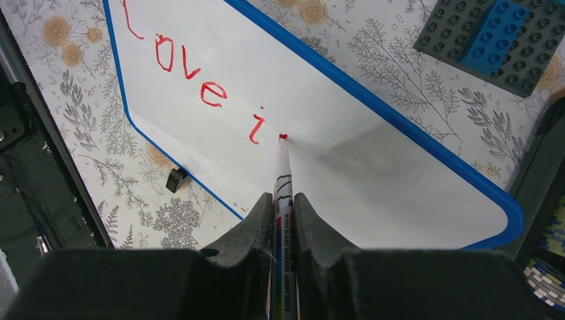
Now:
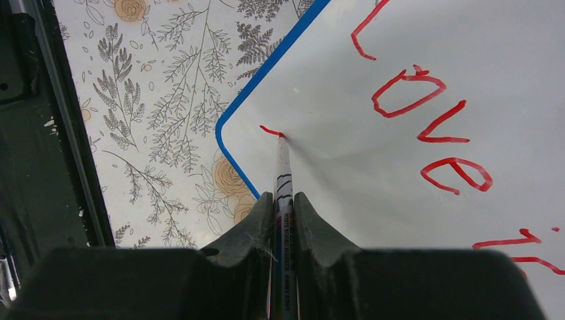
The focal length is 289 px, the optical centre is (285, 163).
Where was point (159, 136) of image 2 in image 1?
[109, 136]
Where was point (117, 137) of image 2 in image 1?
[84, 144]
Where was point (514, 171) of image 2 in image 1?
[227, 80]
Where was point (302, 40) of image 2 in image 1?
[118, 43]
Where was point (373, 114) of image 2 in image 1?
[167, 74]
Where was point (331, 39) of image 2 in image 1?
[126, 36]
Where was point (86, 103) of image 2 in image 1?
[62, 127]
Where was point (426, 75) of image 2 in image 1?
[164, 39]
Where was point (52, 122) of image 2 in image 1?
[46, 145]
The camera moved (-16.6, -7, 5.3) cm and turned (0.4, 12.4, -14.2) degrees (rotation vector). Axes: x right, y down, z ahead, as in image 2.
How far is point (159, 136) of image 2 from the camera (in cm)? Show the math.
Same point in image 1: (109, 136)
Lens distortion: small
Without the rotation = (109, 136) rotated by (-0.4, -12.4, 14.2) degrees = (25, 75)
Shift in x = 25 - 159 = -134 px
Pixels from centre = 25 - 285 = -260 px
Depth = (focal length * move right - pixels from centre * move ahead) / shift = (289 * (-16.6) - (-260) * 5.3) / (-134) = (-4797.4 - (-1378)) / (-134) = -3419.4 / (-134) = 25.5 cm
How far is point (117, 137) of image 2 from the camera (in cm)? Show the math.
Same point in image 1: (84, 144)
Lens distortion: small
Without the rotation = (84, 144) rotated by (-0.4, -12.4, 14.2) degrees = (-12, 75)
Shift in x = -12 - 117 = -129 px
Pixels from centre = -12 - 285 = -297 px
Depth = (focal length * move right - pixels from centre * move ahead) / shift = (289 * (-16.6) - (-297) * 5.3) / (-129) = (-4797.4 - (-1574.1)) / (-129) = -3223.3 / (-129) = 25.0 cm
